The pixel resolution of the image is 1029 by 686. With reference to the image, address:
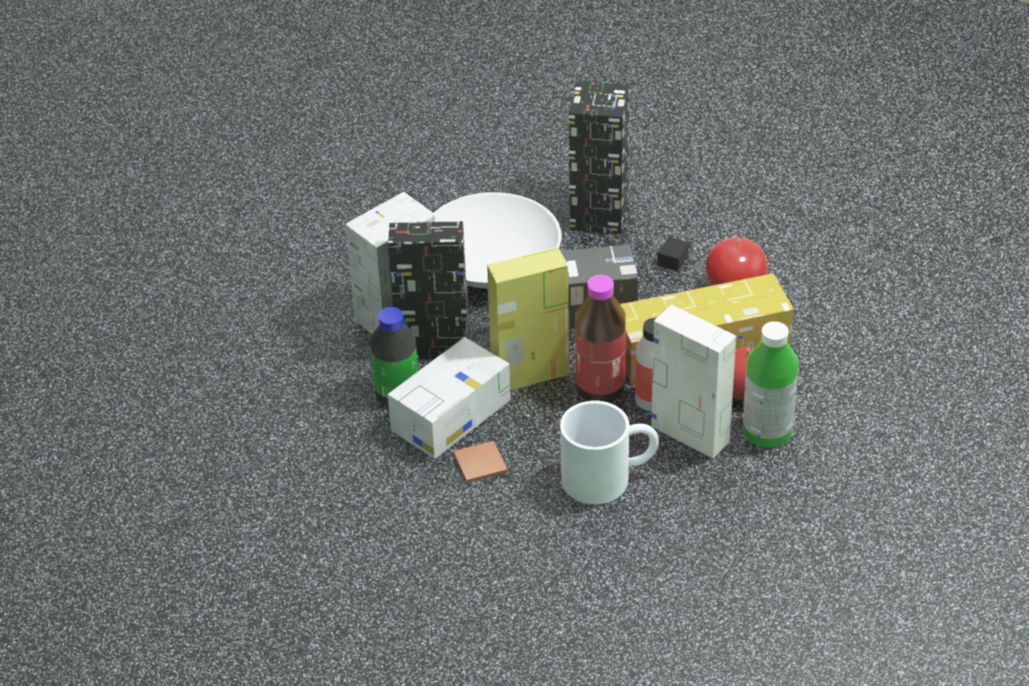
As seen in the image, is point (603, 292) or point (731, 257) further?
point (731, 257)

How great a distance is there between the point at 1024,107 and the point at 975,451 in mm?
711

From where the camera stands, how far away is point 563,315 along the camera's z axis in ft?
8.555

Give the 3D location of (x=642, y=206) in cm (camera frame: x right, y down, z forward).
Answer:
(17.5, -18.6, 292.2)

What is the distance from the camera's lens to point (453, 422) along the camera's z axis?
8.433 ft

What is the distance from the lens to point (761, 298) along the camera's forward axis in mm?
2669

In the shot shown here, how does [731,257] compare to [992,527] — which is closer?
[992,527]

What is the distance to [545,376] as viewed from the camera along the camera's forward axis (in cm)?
266.6

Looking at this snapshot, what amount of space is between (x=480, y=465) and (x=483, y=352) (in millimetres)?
150

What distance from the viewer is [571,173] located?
2.820 m

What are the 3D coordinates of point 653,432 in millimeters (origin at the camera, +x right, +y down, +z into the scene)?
(162, 105, 2502)

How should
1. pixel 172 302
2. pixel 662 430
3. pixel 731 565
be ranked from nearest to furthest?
pixel 731 565 < pixel 662 430 < pixel 172 302

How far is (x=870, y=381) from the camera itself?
2.656 m

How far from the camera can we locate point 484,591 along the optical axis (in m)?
2.420

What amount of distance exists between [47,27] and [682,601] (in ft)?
4.849

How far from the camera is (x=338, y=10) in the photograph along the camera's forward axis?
10.807 ft

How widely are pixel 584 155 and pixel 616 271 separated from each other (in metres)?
0.185
